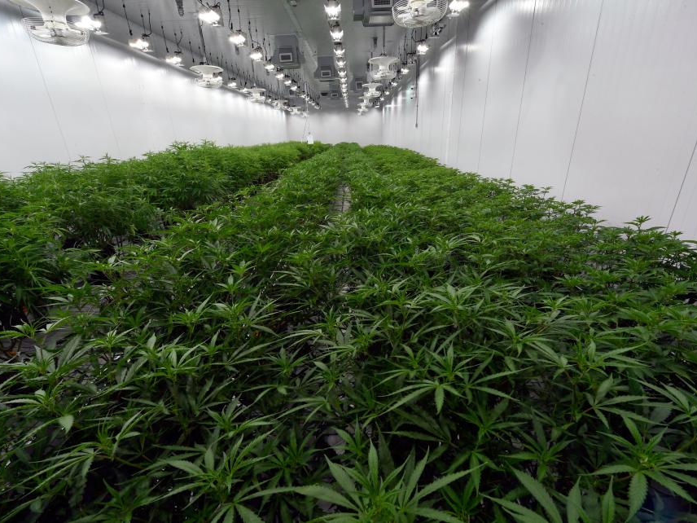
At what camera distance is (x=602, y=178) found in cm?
350

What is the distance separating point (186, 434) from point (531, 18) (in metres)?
6.75

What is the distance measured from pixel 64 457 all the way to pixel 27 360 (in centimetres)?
60

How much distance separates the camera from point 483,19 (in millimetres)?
6822

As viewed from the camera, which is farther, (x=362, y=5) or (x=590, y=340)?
(x=362, y=5)

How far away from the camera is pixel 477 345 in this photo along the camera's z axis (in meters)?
1.08

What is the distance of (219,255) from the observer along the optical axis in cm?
179

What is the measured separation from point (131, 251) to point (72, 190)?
8.39 ft

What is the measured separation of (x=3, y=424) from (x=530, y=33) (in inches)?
271

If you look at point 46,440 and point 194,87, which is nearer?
point 46,440

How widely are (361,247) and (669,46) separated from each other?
10.5 feet

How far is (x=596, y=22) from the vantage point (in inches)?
140

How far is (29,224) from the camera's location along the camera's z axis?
2520 millimetres

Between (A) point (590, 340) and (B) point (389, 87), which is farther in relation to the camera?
(B) point (389, 87)

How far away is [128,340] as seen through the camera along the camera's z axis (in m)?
1.23

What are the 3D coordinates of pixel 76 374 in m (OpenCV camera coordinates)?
(-1.20, 0.50, 1.47)

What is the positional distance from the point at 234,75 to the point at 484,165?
15.4 meters

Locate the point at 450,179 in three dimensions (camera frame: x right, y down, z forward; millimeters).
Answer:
(1540, -1227, 4847)

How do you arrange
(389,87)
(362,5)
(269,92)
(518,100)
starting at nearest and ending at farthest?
(518,100) → (362,5) → (389,87) → (269,92)

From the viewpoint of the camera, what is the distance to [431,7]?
3679mm

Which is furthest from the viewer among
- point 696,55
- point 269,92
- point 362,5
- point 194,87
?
point 269,92

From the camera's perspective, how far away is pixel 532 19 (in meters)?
4.94

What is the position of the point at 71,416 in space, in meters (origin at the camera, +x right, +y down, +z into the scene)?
(-0.72, 0.40, 0.86)
